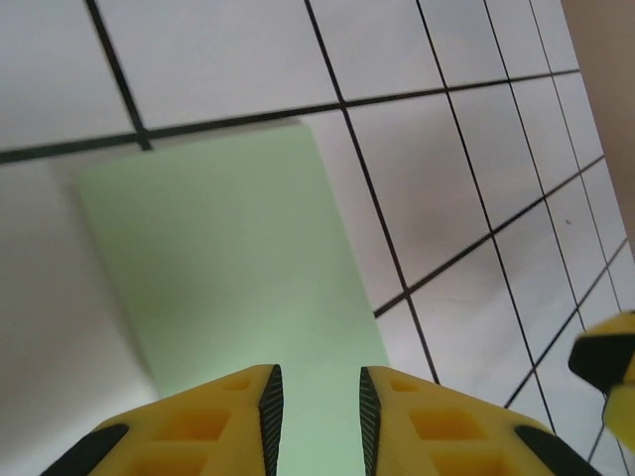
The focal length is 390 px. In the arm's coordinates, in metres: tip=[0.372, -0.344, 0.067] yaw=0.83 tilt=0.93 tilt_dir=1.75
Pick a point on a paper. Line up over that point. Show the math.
Paper: pixel (228, 258)
Where the gripper would land: (219, 366)
Error right in the picture ≈ 0.002 m
Error up in the picture ≈ 0.038 m
Picture right, in the arm's axes = (cos(yaw), sin(yaw)) = (cos(0.83), sin(0.83)) = (0.675, 0.738)
Picture up, in the arm's axes = (-sin(yaw), cos(yaw)) = (-0.738, 0.675)
Move = error right × picture right + error up × picture up = 0.002 × (0.675, 0.738) + 0.038 × (-0.738, 0.675) = (-0.027, 0.027) m
Target = tip + move = (0.372, -0.344) + (-0.027, 0.027) = (0.345, -0.317) m
Length of the move = √((-0.027)² + 0.027²) = 0.038 m
Lined up to begin with (within 0.02 m)? 0.038 ≥ 0.02, so no
